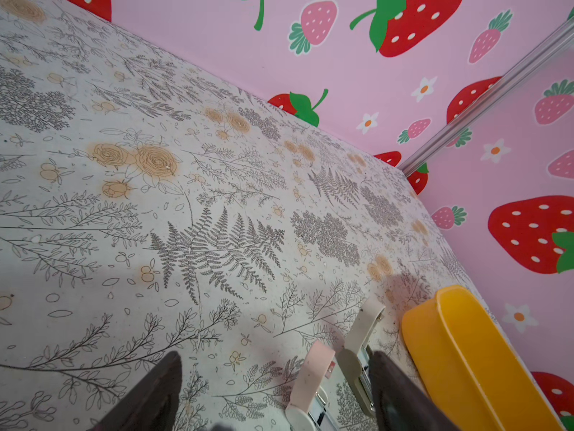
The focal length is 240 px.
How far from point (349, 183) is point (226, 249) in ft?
1.139

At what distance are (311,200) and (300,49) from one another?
11.56 inches

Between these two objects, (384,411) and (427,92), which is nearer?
(384,411)

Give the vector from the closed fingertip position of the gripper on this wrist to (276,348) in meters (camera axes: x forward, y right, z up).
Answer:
(0.126, -0.006, -0.061)

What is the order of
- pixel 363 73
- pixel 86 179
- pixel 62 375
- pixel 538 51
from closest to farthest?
1. pixel 62 375
2. pixel 86 179
3. pixel 363 73
4. pixel 538 51

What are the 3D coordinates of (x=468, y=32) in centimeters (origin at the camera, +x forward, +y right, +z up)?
(55.7, 39.3, 37.0)

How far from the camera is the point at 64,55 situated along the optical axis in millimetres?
263

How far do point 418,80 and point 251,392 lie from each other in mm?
707

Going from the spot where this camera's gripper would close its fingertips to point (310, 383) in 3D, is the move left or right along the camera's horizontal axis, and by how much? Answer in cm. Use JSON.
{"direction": "right", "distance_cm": 2.0}

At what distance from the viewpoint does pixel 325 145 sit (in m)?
0.552

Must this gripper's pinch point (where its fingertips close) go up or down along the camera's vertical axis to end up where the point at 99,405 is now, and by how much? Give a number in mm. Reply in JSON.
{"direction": "down", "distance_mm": 51}

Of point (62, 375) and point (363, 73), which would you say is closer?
point (62, 375)

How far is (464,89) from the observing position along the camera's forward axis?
0.679 m

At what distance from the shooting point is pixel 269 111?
1.579 feet

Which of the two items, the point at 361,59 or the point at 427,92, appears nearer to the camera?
the point at 361,59

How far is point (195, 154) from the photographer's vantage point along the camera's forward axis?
297 mm

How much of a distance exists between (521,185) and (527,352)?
37.5cm

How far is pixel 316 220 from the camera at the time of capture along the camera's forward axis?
1.212ft

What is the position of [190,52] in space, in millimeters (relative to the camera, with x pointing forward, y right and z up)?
(430, -172, 268)

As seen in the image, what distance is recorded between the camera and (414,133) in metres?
0.754

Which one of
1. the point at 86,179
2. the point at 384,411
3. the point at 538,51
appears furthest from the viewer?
the point at 538,51

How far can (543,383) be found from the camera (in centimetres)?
54.9

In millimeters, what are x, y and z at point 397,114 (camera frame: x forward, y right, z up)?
(680, 300, 254)

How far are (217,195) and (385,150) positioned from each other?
0.654 metres

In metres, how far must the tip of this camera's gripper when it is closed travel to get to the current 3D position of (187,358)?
0.116

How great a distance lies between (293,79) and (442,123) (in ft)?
1.678

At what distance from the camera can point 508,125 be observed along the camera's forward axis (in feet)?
2.214
